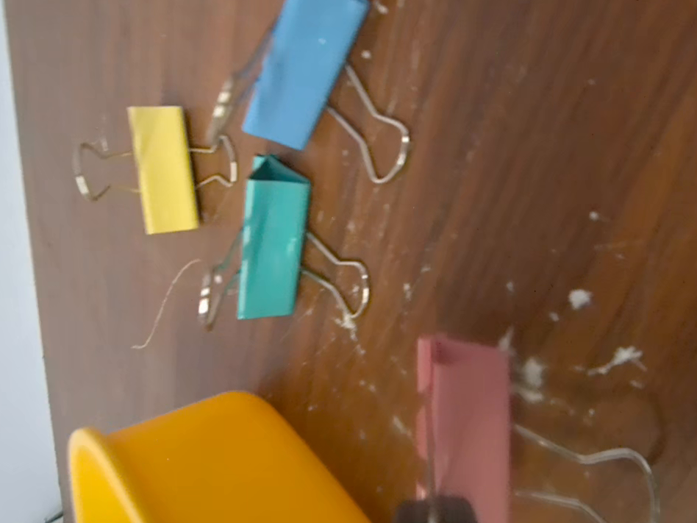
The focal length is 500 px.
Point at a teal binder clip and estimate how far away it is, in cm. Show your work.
Position in the image: (273, 234)
Edge pixels: (278, 160), (284, 315)
Size in pixels = √((284 − 278)² + (315 − 160)²) = 155 px
True size ≈ 5.4 cm
Distance from the camera = focal length × true size / size in pixels = 500 × 5.4 / 155 = 17.4 cm
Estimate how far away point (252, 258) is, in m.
0.177
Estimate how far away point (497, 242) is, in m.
0.128
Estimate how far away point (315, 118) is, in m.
0.160
